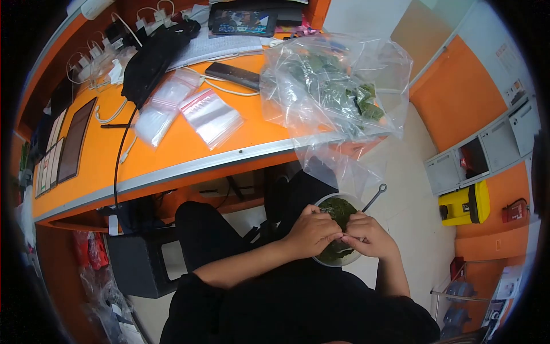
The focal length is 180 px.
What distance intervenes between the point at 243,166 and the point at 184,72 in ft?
0.812

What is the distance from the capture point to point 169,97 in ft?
0.864

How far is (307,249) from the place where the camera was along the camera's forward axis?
11.61 inches

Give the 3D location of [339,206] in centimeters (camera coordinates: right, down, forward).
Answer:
(15.6, 8.3, 43.1)

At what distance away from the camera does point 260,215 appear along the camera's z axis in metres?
1.221

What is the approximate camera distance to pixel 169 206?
85.8cm

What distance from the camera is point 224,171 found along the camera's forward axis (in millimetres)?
307

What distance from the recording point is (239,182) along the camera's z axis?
0.739 meters

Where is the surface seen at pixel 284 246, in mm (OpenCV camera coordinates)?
(11, 135, 306)

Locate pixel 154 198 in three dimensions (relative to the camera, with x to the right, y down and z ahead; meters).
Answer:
(-0.732, 0.147, 0.839)

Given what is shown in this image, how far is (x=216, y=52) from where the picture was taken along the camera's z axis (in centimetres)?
31.7

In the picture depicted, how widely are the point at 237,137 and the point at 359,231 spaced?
267 millimetres

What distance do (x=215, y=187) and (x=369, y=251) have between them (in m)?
0.642

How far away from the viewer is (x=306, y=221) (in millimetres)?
316

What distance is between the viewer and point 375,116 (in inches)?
10.94
